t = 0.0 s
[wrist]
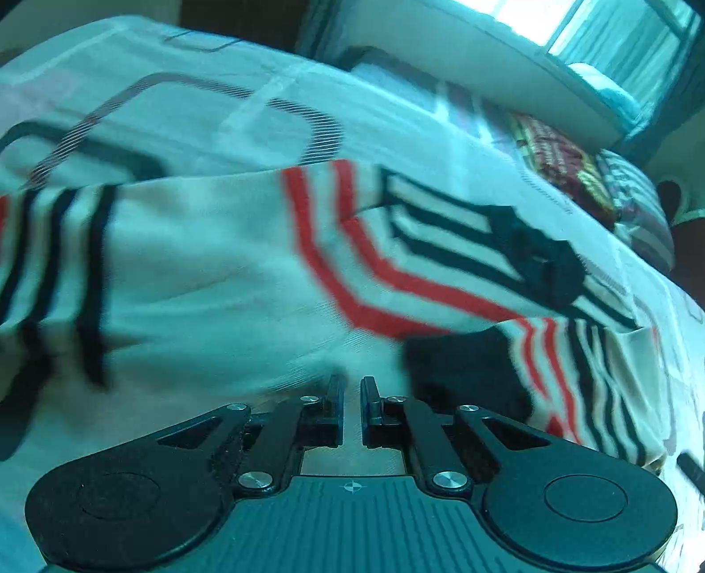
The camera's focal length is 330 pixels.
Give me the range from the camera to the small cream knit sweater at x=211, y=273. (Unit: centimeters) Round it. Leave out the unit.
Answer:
17
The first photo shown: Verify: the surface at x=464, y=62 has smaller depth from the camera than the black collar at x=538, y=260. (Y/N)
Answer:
N
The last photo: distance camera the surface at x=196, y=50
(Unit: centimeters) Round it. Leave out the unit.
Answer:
33
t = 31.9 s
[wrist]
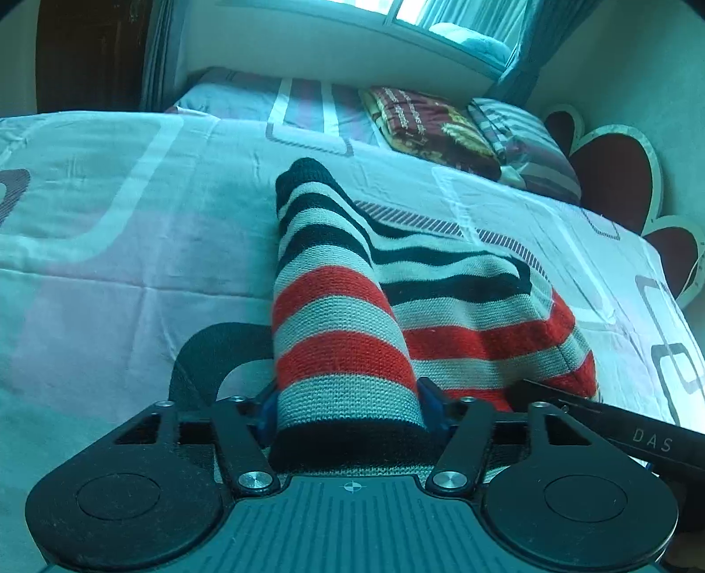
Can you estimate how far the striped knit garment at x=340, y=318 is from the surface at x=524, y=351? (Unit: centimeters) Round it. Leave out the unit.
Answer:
12
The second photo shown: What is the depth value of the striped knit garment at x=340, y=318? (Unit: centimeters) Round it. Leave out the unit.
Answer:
13
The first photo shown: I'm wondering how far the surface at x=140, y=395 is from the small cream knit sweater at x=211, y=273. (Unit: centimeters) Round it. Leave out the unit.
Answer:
8
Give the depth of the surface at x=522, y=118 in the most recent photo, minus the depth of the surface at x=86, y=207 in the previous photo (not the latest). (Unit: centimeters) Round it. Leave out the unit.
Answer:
121
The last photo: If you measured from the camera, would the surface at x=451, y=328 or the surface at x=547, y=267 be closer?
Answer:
surface at x=451, y=328
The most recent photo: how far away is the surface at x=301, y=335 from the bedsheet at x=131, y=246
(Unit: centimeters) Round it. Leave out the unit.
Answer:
16
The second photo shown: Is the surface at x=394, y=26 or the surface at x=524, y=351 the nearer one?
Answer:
surface at x=524, y=351
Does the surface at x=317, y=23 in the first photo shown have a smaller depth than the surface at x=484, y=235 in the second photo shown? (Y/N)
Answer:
N
